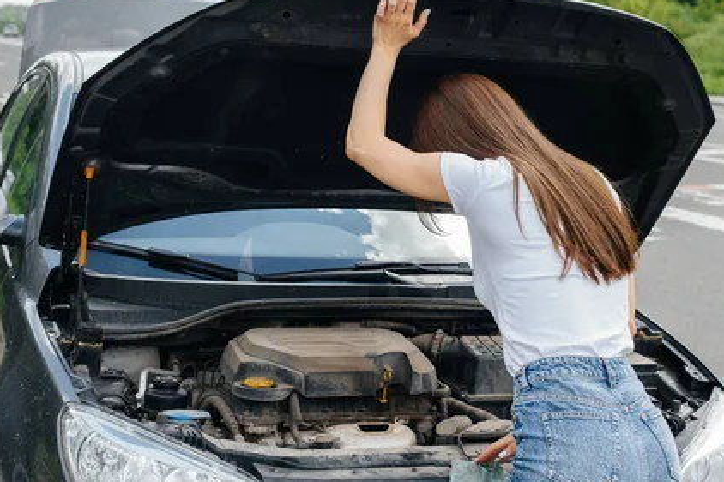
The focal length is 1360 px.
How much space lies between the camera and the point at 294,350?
354cm

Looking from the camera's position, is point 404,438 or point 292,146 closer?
point 404,438

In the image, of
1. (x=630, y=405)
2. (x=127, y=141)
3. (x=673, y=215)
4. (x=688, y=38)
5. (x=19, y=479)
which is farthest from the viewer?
(x=688, y=38)

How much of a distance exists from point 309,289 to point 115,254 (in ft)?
1.93

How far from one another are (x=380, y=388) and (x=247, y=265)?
808 mm

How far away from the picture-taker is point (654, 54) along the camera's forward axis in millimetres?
3537

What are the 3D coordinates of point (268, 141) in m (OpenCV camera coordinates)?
(-0.27, -0.29, 3.99)

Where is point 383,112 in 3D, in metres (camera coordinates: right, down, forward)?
(0.04, -0.26, 2.78)

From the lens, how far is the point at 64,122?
424cm

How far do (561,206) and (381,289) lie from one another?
161 centimetres

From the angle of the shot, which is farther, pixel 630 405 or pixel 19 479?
pixel 19 479

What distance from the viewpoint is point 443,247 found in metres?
4.48

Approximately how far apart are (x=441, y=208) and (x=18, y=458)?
5.45ft

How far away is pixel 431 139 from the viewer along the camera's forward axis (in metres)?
2.75

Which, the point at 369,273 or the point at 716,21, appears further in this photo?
the point at 716,21

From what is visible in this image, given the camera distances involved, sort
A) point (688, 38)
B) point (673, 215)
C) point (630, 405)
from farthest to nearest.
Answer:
1. point (688, 38)
2. point (673, 215)
3. point (630, 405)

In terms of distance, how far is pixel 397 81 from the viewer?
3.72m

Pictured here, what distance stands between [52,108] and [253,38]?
128 centimetres

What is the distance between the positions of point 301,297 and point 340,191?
428 millimetres

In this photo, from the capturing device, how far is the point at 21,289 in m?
3.77

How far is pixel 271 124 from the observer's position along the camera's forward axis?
12.8 ft

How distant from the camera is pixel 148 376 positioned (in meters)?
3.56

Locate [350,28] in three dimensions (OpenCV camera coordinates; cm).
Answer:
(-3, -53, 337)
